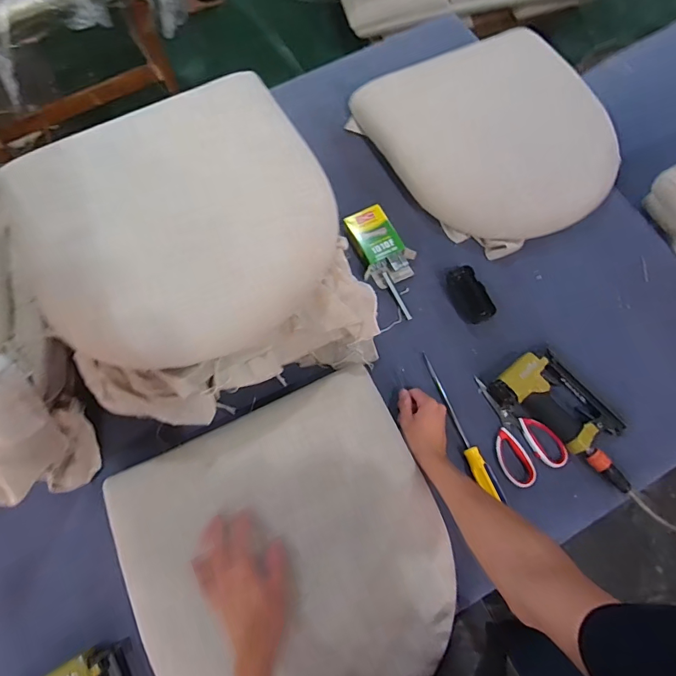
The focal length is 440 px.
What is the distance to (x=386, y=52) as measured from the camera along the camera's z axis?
106.2 centimetres

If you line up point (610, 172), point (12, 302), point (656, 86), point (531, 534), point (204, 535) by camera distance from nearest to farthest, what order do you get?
point (531, 534)
point (204, 535)
point (12, 302)
point (610, 172)
point (656, 86)

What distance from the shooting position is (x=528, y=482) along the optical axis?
2.285 ft

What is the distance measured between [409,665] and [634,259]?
784 mm

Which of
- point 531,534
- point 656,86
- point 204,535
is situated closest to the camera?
point 531,534

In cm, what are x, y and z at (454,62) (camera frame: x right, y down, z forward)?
(18.9, -44.9, 71.3)

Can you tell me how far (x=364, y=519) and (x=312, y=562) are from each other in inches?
3.58

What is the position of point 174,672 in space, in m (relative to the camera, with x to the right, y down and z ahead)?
(-0.217, 0.445, 0.581)

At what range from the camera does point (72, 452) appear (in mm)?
733

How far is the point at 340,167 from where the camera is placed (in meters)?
0.906

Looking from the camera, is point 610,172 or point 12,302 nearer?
point 12,302

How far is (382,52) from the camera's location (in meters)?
1.068

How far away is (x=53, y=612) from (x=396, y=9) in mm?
2186

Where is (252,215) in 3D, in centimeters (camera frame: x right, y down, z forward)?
(-12.0, -17.0, 60.9)

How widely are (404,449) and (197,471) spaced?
12.49 inches

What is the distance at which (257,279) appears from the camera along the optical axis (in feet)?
2.009

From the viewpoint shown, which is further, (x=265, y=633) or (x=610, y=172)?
(x=610, y=172)

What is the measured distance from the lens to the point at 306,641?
57.4 centimetres

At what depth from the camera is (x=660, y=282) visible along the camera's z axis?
0.807 meters

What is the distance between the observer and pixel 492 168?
2.408ft

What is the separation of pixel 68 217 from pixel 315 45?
196.3 cm

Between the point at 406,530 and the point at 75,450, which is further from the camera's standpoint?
the point at 75,450

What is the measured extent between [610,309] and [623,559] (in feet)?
3.109
